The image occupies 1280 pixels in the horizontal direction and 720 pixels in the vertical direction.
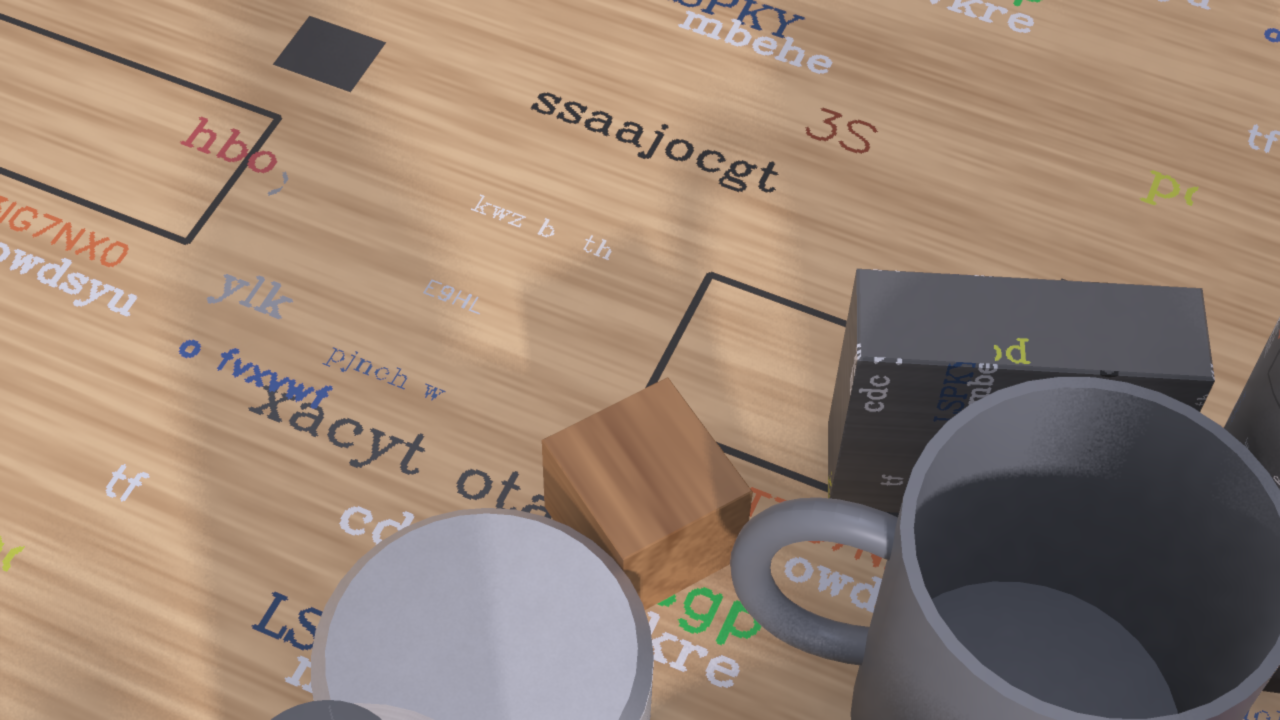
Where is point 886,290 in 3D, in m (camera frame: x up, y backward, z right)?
(0.018, -0.487, 0.063)

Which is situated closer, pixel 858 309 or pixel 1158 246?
pixel 858 309

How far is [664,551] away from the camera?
496 millimetres

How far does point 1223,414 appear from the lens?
1.830 ft

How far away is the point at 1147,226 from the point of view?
0.60m

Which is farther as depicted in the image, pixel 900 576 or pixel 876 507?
pixel 876 507

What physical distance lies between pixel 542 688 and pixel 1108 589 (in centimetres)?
15.4

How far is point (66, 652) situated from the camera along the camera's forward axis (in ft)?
1.67

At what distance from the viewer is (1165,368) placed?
0.47 meters

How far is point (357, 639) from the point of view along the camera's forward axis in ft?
1.55

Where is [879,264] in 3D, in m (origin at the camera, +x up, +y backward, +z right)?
(0.029, -0.587, 0.073)

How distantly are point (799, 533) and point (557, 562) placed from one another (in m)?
0.07

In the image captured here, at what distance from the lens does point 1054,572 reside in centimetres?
51.3

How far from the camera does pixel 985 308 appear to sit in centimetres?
48.5

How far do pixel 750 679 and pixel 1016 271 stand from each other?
0.16m

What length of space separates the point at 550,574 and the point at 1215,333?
223 millimetres

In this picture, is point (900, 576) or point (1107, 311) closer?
point (900, 576)
